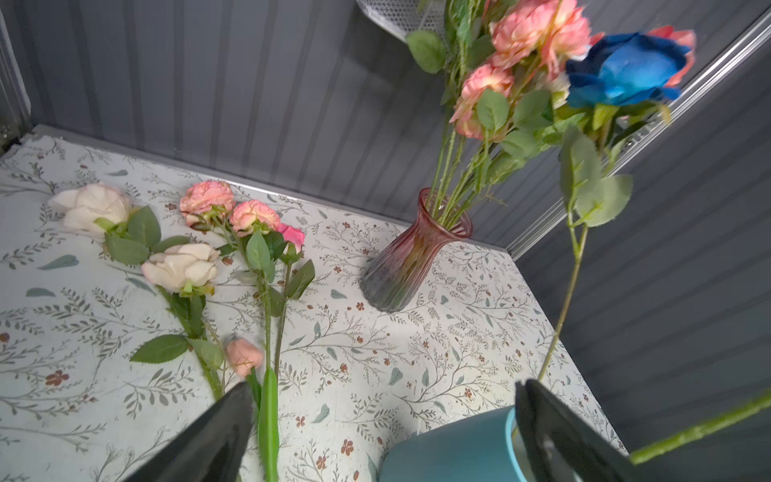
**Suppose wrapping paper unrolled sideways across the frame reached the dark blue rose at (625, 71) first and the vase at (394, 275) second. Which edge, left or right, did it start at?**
right

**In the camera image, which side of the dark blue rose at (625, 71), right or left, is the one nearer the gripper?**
left

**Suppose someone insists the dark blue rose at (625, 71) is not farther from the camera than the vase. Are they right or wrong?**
right

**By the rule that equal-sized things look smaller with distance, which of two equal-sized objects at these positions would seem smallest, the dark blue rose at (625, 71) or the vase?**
the vase

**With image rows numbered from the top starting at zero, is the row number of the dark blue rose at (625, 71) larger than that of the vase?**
no

